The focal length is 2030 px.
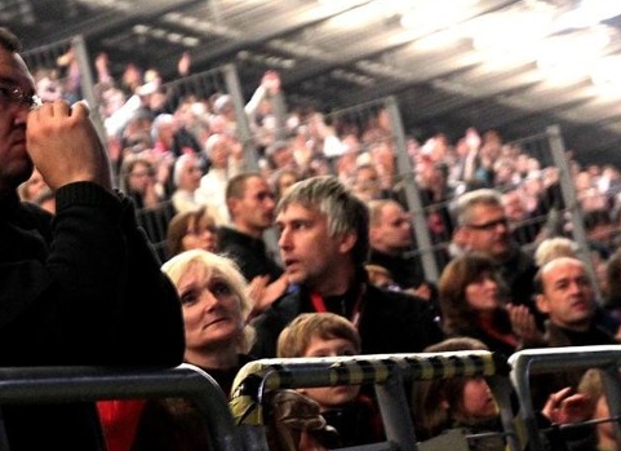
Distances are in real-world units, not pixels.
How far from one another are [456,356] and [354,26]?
76.5ft

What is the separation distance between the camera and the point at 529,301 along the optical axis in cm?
1036

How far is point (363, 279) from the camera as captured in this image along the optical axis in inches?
265

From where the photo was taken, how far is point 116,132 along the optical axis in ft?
49.9

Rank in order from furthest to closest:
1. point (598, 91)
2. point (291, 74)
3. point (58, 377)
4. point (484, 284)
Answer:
1. point (598, 91)
2. point (291, 74)
3. point (484, 284)
4. point (58, 377)

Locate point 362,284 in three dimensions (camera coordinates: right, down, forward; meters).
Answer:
(0.17, 0.20, 6.71)

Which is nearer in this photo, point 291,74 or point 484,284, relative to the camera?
point 484,284

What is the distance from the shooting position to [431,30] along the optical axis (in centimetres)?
2810

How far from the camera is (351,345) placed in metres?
5.74

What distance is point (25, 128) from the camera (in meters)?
3.30

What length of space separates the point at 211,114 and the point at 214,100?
899 mm

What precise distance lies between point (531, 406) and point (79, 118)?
1.91 metres

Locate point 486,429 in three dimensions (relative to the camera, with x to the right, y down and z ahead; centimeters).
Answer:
(47, 55, 550)

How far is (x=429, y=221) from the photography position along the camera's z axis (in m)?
14.8

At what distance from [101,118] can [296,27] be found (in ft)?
45.6

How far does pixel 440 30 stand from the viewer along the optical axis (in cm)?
2837

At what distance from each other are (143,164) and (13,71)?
29.5 feet

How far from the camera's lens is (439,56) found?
30324 mm

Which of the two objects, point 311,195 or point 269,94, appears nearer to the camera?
point 311,195

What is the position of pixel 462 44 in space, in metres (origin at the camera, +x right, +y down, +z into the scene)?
(2.24, -2.66, 29.98)

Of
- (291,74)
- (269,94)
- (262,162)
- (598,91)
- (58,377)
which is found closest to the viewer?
(58,377)

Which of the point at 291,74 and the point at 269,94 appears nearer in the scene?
the point at 269,94

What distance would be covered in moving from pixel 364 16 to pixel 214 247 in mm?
18688
